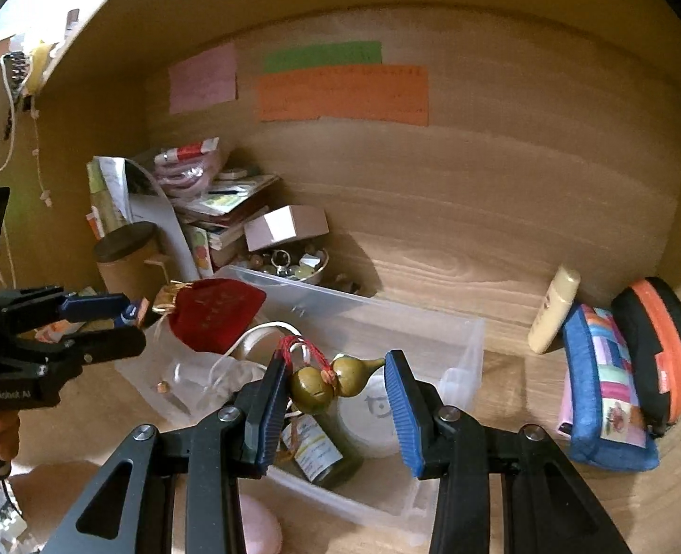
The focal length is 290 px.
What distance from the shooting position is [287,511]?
0.154m

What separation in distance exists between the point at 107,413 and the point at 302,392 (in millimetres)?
262

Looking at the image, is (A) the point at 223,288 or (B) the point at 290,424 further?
(A) the point at 223,288

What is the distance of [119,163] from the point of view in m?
0.206

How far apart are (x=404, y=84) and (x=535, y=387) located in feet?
1.086

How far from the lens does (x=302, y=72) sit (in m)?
0.266

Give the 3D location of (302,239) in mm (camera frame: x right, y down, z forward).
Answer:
(-45, -44, 342)

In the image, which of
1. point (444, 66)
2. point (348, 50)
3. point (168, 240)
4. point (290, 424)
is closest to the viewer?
point (290, 424)

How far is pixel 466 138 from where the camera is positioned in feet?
0.796

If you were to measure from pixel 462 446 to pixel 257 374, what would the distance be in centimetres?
15.2

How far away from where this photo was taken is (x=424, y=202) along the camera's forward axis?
296mm

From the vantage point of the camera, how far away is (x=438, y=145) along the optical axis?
25.8 cm

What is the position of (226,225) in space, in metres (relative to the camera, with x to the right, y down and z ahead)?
(-0.121, -0.056, 0.292)

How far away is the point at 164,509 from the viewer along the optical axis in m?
0.045

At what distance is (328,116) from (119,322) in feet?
0.926

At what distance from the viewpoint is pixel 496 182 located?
25.1 cm

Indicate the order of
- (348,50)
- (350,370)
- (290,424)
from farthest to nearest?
(348,50) → (290,424) → (350,370)

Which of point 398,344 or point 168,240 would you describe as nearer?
point 398,344

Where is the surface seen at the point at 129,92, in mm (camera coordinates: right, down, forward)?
(-361, -324, 326)

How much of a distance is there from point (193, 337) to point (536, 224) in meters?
0.344

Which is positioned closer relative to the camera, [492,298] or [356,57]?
[356,57]

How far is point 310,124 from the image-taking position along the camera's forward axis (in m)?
0.299

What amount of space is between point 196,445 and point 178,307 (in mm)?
190
